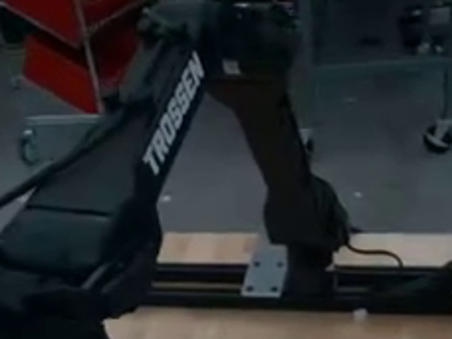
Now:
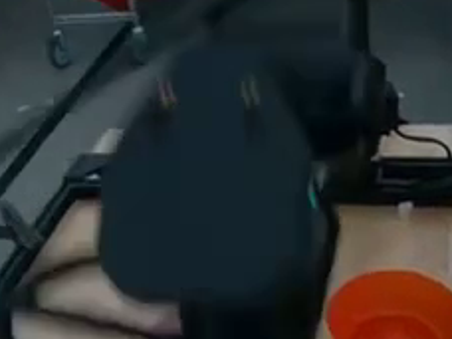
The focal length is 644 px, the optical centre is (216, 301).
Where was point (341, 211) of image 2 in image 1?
[300, 317]
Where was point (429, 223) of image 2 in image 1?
[382, 331]
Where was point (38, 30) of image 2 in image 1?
[9, 129]
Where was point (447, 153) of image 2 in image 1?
[398, 262]
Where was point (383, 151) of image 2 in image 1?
[338, 260]
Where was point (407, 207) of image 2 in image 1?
[361, 314]
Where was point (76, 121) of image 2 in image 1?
hidden
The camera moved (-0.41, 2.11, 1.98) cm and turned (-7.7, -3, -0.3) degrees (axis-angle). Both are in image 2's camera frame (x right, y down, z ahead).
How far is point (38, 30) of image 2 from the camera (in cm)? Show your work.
Match in image 1: (9, 129)
Lens distortion: small
Corrected for the turn = (9, 129) rotated by (7.7, 3, 0.3) degrees = (38, 35)
Shift in y = 35 - 30 = 5 px, too small to triangulate
Depth ~ 355.2 cm
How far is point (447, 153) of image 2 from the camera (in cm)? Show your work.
Match in image 1: (398, 262)
Lens distortion: small
Corrected for the turn = (398, 262) rotated by (7.7, 3, 0.3) degrees = (439, 174)
Shift in y = 174 - 153 = 21 px
Pixels from centre = 174 - 301 = -127 px
Depth = (focal length * move down - pixels from centre * move ahead) / shift = (644 * 2.11 - (-127) * 1.98) / 21 = (1358.84 - (-251.46)) / 21 = 1610.3 / 21 = 76.7 cm
